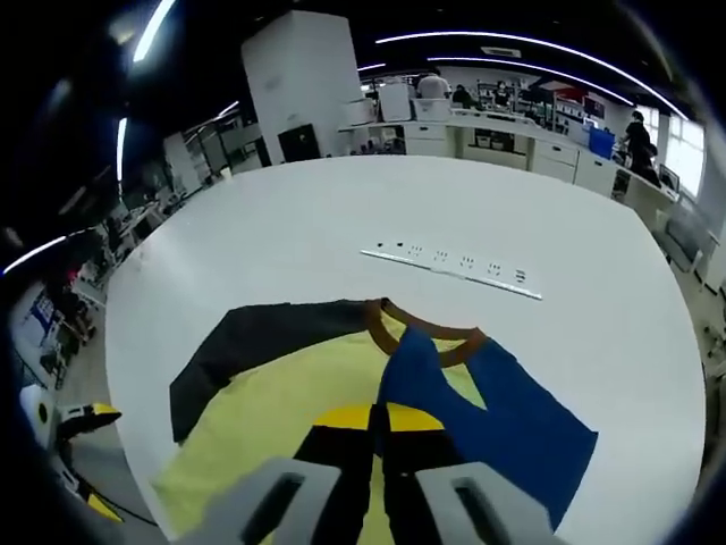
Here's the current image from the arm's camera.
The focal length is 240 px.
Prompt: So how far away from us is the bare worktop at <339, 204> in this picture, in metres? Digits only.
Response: 0.554

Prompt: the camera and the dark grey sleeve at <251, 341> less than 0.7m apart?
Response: yes

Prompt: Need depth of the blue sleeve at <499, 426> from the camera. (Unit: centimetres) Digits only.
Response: 17.6

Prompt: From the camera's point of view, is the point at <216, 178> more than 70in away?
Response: yes

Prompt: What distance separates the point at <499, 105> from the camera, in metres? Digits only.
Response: 3.342

